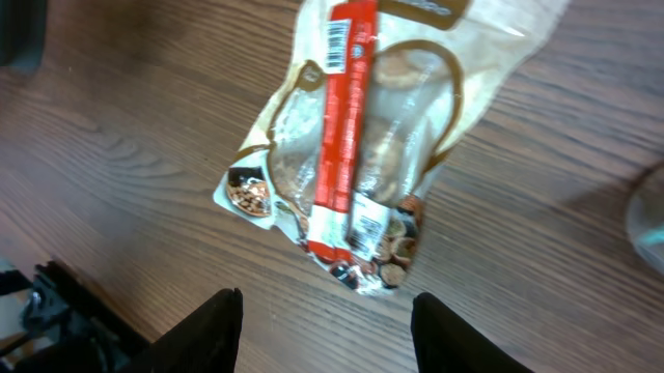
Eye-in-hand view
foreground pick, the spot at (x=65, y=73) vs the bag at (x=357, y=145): bag at (x=357, y=145)
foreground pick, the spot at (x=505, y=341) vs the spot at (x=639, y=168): spot at (x=639, y=168)
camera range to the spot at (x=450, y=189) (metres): 0.22
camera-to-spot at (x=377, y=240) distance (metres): 0.21
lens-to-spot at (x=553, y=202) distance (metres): 0.19
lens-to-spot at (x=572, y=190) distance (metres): 0.19
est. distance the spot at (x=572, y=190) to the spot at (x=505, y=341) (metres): 0.10
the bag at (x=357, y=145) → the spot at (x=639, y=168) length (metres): 0.15
